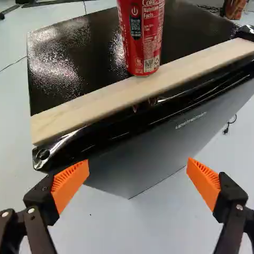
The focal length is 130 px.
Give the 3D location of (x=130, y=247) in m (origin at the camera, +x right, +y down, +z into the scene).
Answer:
(0.018, 0.659, 0.655)

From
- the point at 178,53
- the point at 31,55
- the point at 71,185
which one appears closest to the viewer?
the point at 71,185

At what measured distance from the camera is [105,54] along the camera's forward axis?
270 mm

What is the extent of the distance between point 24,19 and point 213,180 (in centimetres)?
440.1

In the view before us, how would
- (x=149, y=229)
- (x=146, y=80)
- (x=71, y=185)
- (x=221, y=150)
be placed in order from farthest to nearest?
(x=221, y=150) > (x=149, y=229) > (x=146, y=80) > (x=71, y=185)

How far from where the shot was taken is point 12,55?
2056mm

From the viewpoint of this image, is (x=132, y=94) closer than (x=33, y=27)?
Yes

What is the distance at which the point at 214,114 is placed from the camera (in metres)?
0.276

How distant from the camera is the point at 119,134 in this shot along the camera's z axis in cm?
18.8

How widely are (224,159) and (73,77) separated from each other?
1094 millimetres

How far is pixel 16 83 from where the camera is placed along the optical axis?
5.356 feet

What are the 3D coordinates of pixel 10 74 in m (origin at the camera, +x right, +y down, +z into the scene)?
(-1.489, -0.675, 1.764)

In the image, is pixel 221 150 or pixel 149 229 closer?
pixel 149 229

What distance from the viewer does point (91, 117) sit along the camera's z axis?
18.4cm

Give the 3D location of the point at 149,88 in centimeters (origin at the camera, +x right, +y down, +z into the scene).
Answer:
(3.6, -6.0, 19.9)

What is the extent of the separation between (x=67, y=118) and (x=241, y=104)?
0.421 m

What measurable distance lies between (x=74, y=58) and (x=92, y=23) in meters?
0.160

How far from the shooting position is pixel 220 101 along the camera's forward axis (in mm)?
232

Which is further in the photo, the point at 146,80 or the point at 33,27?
the point at 33,27

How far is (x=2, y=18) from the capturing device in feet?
10.502

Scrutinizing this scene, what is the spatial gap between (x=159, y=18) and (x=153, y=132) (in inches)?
5.94

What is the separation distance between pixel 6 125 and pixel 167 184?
1515 millimetres

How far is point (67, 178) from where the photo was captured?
13.7 centimetres
